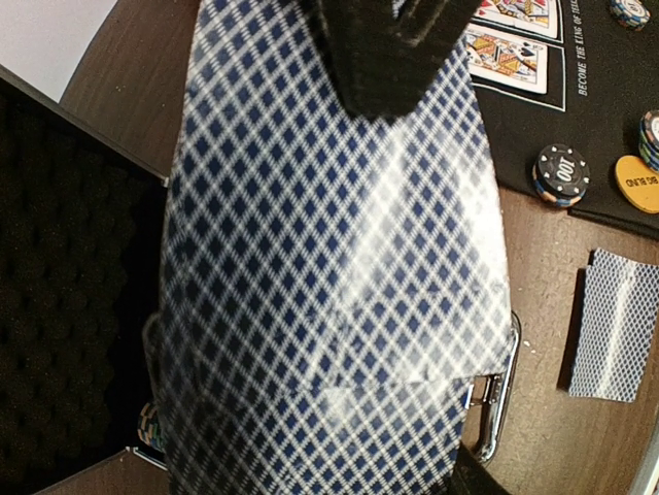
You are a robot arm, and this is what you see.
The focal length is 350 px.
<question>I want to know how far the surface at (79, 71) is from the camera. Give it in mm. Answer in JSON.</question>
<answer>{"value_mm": 342}</answer>
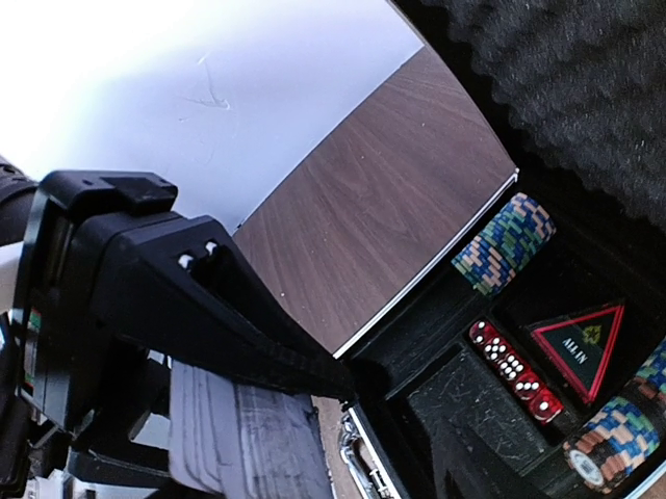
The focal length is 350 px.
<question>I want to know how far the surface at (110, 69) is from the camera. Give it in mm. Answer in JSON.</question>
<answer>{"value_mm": 411}</answer>
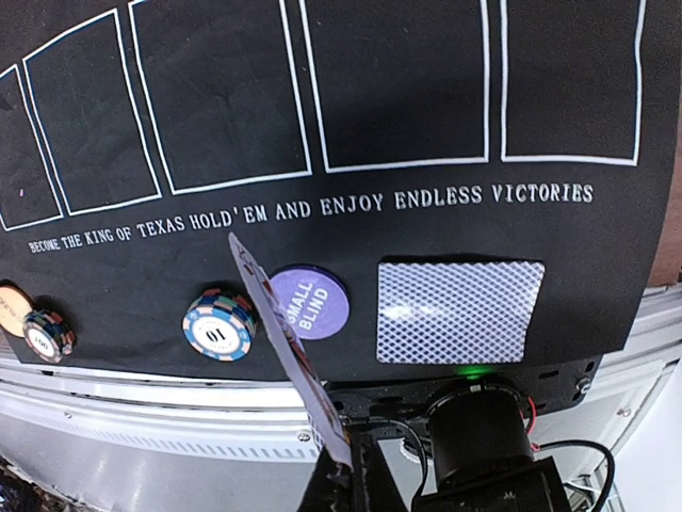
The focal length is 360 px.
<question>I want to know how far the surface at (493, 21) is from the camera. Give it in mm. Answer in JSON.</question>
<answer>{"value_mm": 113}</answer>
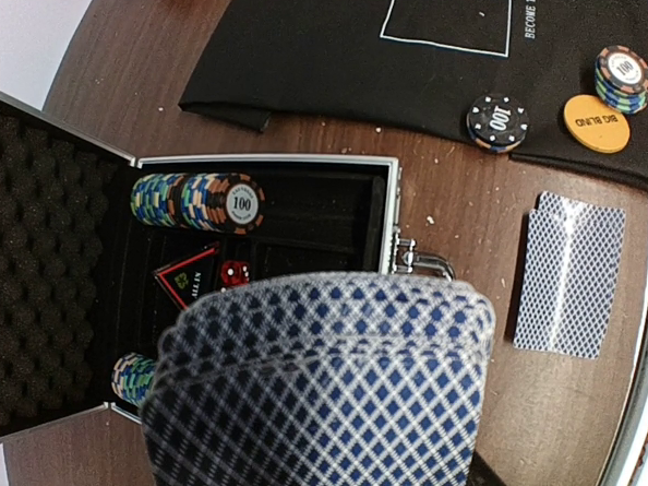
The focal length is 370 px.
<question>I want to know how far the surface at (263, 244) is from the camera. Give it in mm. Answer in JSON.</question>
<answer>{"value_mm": 242}</answer>
